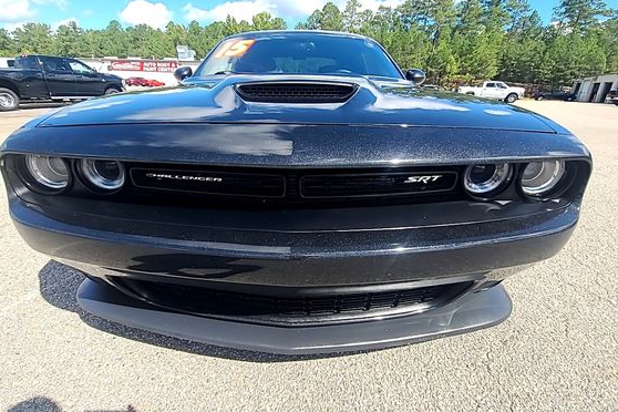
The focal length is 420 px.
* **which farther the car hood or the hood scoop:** The hood scoop
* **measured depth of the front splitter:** 5.0ft
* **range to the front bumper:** 4.4ft
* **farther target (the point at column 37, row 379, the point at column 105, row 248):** The point at column 37, row 379
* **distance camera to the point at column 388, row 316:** 5.2ft
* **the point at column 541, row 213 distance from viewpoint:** 4.9ft
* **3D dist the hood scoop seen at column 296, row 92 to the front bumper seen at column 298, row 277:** 2.4ft
